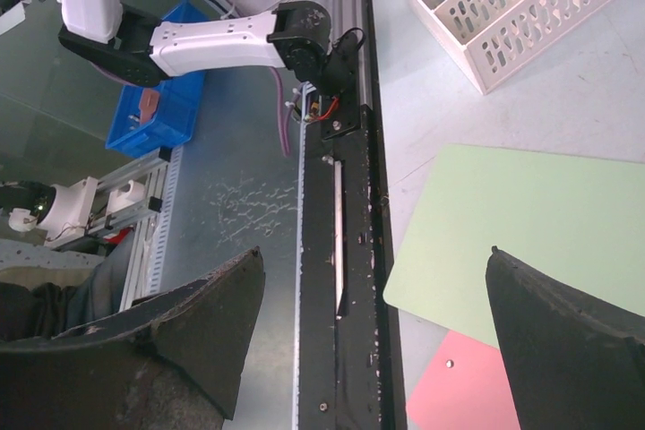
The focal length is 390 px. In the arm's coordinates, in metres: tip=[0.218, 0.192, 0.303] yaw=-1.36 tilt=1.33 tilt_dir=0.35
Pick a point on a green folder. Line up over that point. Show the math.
Green folder: pixel (630, 228)
Spot straight below the gripper: (517, 330)
Gap right in the image ≈ 0.115 m
Gap up in the image ≈ 0.086 m
Image right, in the arm's axes = (cos(yaw), sin(yaw)) = (cos(-1.36), sin(-1.36)) = (0.209, -0.978)
Image up, in the arm's axes = (-sin(yaw), cos(yaw)) = (0.978, 0.209)
Move = gap right * image right + gap up * image up = 0.115 * (0.209, -0.978) + 0.086 * (0.978, 0.209) = (0.108, -0.094) m
New position = tip + move = (0.218, 0.192) + (0.108, -0.094) = (0.326, 0.098) m
Distance to move = sqrt(0.108^2 + (-0.094)^2) = 0.143 m
Lined up before the move (within 0.02 m)? 0.143 >= 0.02, so no
